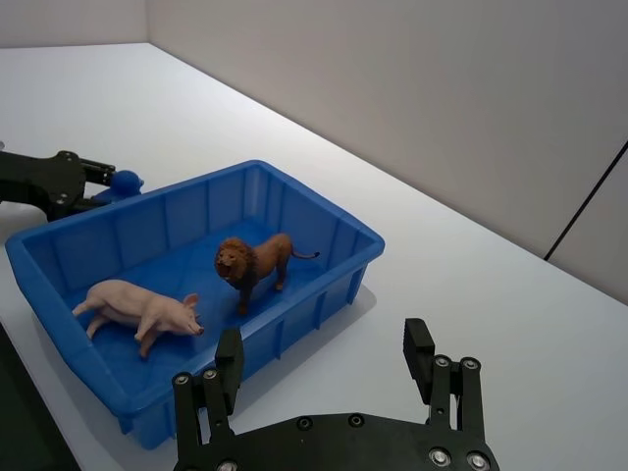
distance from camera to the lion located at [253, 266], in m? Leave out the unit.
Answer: 0.313
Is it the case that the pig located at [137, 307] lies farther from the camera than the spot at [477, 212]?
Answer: No
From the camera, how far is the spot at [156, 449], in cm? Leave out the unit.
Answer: 24.9
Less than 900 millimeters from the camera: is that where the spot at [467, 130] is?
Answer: Yes
